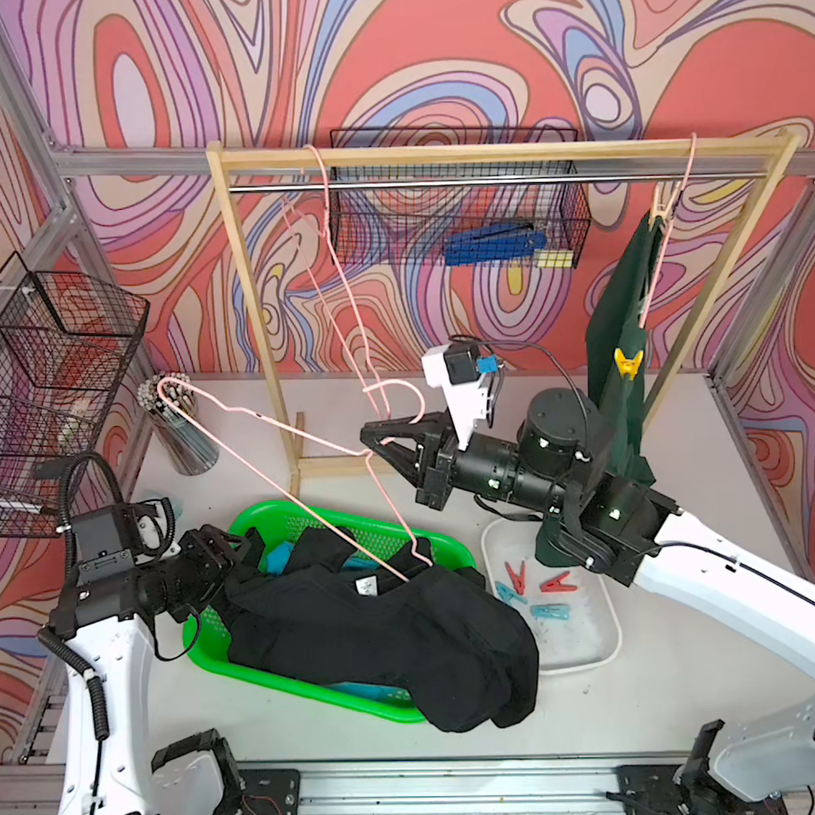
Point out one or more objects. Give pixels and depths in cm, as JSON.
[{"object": "yellow plastic clothespin", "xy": [629, 366], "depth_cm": 64.5}, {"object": "blue item in basket", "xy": [480, 245], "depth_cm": 83.6}, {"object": "metal hanging rod", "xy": [433, 183], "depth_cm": 63.2}]
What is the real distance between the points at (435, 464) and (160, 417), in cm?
60.2
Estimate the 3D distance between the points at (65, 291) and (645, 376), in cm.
94.1
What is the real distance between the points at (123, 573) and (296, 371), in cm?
73.9
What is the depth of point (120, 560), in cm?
60.0
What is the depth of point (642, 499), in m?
0.515
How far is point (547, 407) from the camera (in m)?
0.490
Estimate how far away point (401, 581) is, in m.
0.707
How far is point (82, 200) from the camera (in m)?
0.971
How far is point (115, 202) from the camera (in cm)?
97.1
